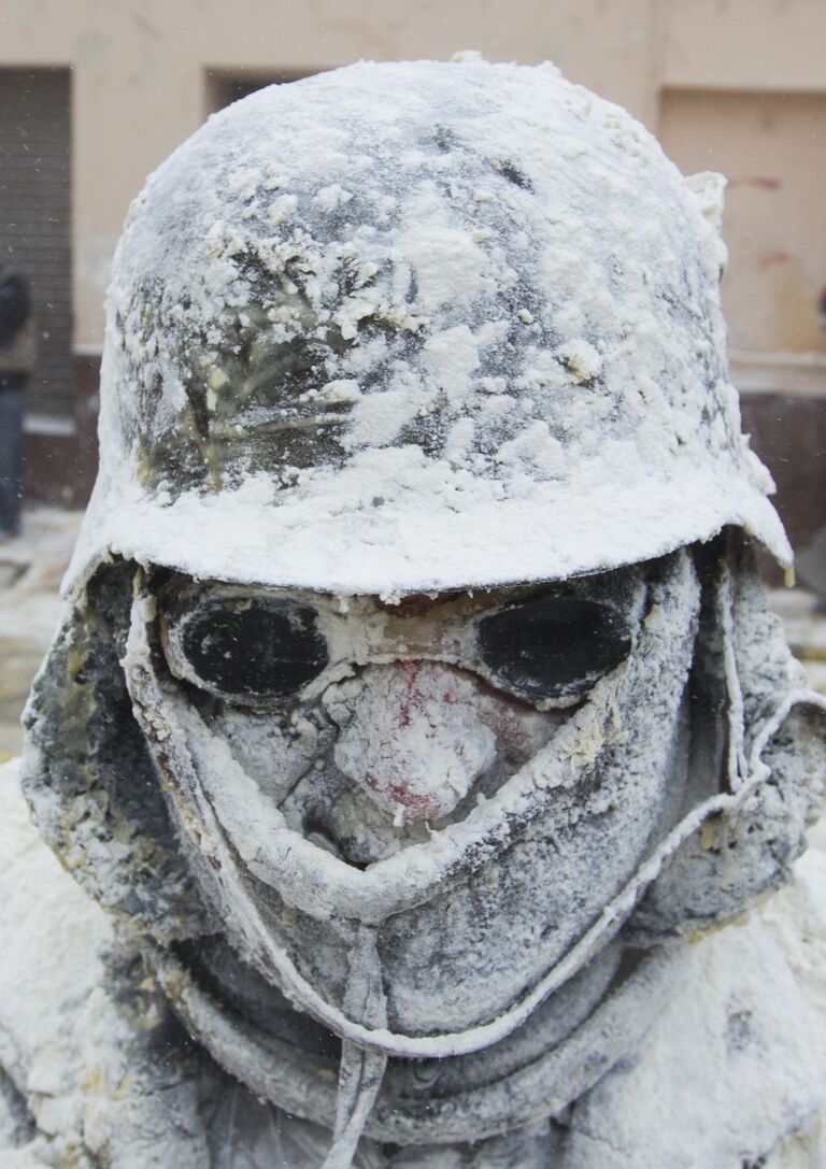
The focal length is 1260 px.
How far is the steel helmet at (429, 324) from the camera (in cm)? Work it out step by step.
Edge pixels: (72, 556), (790, 556)
True size: about 20.7 cm
Size in the image = 790 - 72 = 718 px
Depth = focal length * true size / size in the image = 1260 * 20.7 / 718 = 36.3 cm
